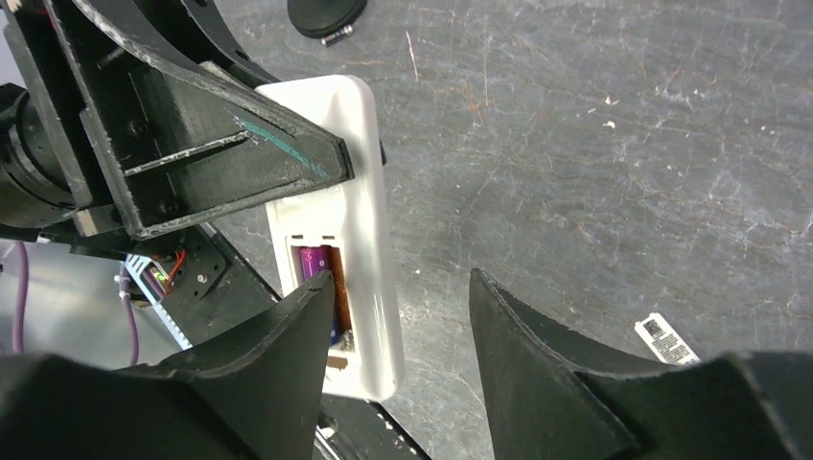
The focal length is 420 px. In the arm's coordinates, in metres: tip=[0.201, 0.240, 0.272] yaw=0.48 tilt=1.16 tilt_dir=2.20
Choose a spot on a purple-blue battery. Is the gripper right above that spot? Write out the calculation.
Purple-blue battery: pixel (314, 256)
Where the gripper would land: (494, 315)
Error right in the picture ≈ -0.032 m
Error up in the picture ≈ 0.010 m
Picture right, in the arm's axes = (cos(yaw), sin(yaw)) = (cos(0.48), sin(0.48)) = (0.887, 0.462)
Picture up, in the arm's axes = (-sin(yaw), cos(yaw)) = (-0.462, 0.887)
Move = error right × picture right + error up × picture up = -0.032 × (0.887, 0.462) + 0.010 × (-0.462, 0.887) = (-0.033, -0.006) m
New position = tip + move = (0.201, 0.240) + (-0.033, -0.006) = (0.168, 0.234) m
Length of the move = √((-0.033)² + (-0.006)²) = 0.034 m
Lined up (within 0.02 m)? 0.034 ≥ 0.02, so no
